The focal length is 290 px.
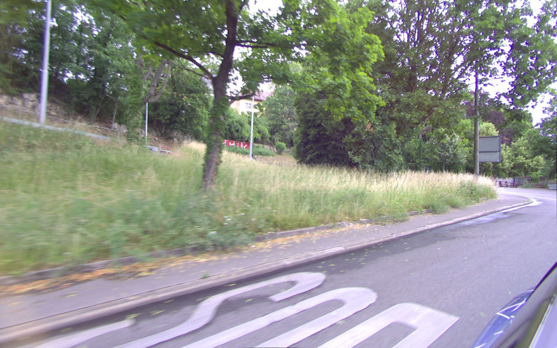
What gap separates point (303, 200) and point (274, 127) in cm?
6090

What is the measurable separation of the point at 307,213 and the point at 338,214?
1.21m

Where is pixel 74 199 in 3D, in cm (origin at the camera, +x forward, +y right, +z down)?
(590, -410, 57)

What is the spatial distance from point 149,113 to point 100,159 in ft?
116

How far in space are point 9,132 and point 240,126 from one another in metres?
47.6

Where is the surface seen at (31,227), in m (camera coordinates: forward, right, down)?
(4.57, -3.86, 0.87)

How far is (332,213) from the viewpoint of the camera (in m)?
7.98

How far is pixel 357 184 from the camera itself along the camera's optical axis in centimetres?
1169

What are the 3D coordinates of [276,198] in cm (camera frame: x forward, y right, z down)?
(865, 5, 80)

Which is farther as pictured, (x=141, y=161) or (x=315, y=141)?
(x=315, y=141)

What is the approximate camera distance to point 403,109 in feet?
51.7

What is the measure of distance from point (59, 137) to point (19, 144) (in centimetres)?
263

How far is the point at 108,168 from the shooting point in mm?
11648

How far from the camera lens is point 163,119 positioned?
151 ft

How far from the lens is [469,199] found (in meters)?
14.5

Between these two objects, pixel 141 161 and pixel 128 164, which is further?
pixel 141 161

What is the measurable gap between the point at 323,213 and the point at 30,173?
9.44m

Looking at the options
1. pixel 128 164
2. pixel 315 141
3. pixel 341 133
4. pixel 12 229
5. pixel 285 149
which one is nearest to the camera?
pixel 12 229

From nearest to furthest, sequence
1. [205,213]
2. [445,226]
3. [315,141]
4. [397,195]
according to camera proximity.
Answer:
[205,213], [445,226], [397,195], [315,141]

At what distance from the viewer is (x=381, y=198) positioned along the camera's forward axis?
10.3m

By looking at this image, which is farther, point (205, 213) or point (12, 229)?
point (205, 213)

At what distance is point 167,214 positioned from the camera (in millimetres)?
5593

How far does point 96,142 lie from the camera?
16832 millimetres
